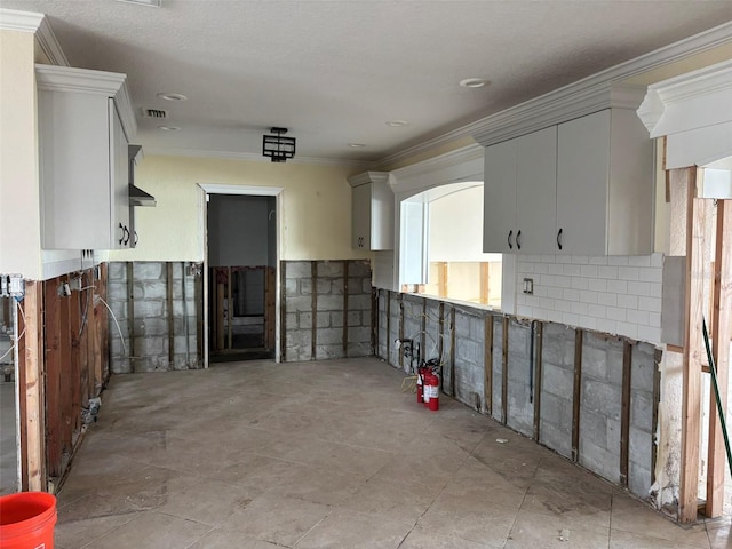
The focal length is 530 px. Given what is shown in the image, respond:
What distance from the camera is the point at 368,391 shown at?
5.70 m

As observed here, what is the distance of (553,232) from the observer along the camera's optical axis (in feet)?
11.4

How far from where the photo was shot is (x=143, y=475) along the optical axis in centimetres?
363

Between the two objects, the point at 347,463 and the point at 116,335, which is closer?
the point at 347,463

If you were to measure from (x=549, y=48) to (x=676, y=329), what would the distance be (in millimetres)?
1747

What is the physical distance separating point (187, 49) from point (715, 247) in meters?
3.19

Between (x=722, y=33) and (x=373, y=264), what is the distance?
5004 mm

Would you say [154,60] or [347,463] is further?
[347,463]

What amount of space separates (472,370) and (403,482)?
5.80 ft

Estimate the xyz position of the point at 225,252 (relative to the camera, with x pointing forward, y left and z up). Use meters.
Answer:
(8.05, 2.12, 0.34)

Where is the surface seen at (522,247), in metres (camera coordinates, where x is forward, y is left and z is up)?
(3.76, -1.10, 0.19)

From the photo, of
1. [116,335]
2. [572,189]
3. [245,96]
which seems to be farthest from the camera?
[116,335]

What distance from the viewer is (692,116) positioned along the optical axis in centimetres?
279

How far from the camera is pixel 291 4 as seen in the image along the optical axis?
243cm

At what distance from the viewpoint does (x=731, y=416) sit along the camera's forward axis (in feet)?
10.9

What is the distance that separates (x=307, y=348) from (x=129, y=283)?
2344 mm

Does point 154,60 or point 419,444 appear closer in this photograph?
point 154,60

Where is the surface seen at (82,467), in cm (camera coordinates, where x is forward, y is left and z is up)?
(373, 198, -135)

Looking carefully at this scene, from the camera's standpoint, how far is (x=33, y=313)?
2.74 meters

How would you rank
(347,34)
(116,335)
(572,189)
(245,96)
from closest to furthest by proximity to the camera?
(347,34) < (572,189) < (245,96) < (116,335)

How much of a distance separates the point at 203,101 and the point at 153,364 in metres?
3.66

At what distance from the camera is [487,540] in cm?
288

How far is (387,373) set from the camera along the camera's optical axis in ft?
21.3
